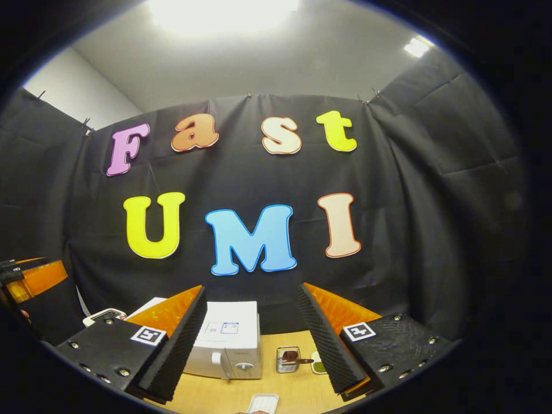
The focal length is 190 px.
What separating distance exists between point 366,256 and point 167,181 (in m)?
0.966

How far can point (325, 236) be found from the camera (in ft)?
2.504

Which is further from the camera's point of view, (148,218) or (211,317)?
(148,218)

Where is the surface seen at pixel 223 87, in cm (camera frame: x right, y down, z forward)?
(-51.2, -152.6, 158.5)

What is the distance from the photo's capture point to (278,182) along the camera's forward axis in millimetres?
770

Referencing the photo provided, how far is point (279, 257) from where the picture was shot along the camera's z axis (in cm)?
73.1

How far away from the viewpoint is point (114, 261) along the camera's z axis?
0.555 metres

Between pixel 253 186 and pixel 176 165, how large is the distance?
0.360 m

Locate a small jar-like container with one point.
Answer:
[288, 359]

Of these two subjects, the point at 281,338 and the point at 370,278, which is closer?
the point at 281,338

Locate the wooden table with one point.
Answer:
(293, 388)

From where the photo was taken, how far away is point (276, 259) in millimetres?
729

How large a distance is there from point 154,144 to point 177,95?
4.945 ft

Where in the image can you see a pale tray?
(263, 404)

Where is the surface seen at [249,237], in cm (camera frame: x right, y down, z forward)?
(-10.4, 14.1, 72.5)

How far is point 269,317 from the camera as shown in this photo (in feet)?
2.197

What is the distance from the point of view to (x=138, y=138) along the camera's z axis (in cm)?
67.2

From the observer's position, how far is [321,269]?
73.5 cm

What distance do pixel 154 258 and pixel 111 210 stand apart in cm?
34.0

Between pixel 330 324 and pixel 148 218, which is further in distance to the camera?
pixel 148 218
